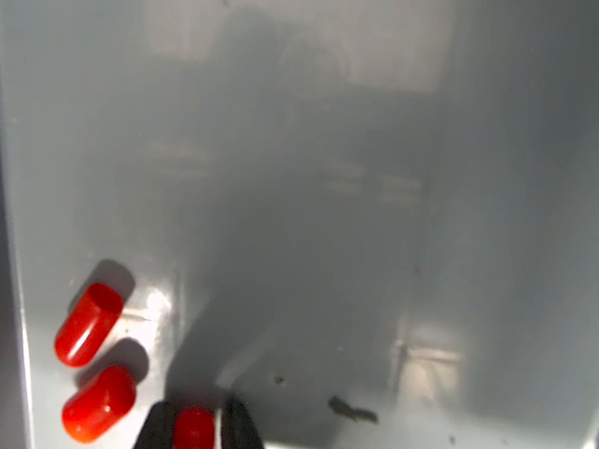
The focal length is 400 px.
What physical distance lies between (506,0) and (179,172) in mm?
62

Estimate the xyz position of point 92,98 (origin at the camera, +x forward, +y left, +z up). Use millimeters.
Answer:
(73, 42, 24)

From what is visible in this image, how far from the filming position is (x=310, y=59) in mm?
74

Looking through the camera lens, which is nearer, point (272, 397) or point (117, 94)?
point (117, 94)

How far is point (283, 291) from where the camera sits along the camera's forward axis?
0.288 ft

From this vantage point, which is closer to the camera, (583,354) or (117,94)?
(117,94)

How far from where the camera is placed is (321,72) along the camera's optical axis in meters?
0.075

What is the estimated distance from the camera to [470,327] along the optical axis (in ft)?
0.302

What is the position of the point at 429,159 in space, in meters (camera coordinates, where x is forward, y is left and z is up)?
(0.081, -0.022, 0.011)

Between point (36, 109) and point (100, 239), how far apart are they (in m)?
0.029

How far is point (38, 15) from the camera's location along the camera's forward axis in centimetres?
6.8

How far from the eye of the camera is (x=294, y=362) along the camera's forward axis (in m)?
0.093

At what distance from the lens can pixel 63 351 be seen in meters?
0.081

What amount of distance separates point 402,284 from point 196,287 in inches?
1.66

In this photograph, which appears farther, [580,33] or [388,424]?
[388,424]

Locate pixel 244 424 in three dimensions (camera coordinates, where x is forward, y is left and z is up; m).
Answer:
(0.095, 0.014, -0.043)

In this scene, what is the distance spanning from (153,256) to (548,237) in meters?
0.076

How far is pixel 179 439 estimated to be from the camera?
0.301 feet

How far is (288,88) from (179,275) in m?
0.043

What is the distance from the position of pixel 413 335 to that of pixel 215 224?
0.046 m

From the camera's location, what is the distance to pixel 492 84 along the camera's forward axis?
0.256 ft
